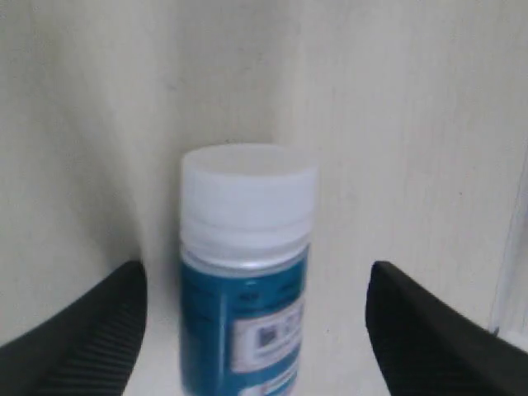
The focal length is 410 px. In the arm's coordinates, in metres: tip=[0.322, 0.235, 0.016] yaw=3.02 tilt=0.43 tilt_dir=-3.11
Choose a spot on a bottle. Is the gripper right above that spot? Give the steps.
Bottle: at (247, 264)
Going straight down, the gripper lands at: (261, 288)
Error right in the image: about -0.011 m
Error up in the image: about 0.017 m
Image right, in the arm's axes = (cos(yaw), sin(yaw)) = (cos(3.02), sin(3.02)) = (-0.993, 0.121)
Image up, in the arm's axes = (-sin(yaw), cos(yaw)) = (-0.121, -0.993)
Move = error right * image right + error up * image up = -0.011 * (-0.993, 0.121) + 0.017 * (-0.121, -0.993) = (0.009, -0.018) m
New position = tip + move = (0.322, 0.235) + (0.009, -0.018) = (0.331, 0.217) m
Distance to move = sqrt(0.009^2 + (-0.018)^2) = 0.02012 m
Lined up (within 0.02 m)? 0.02012 >= 0.02, so no
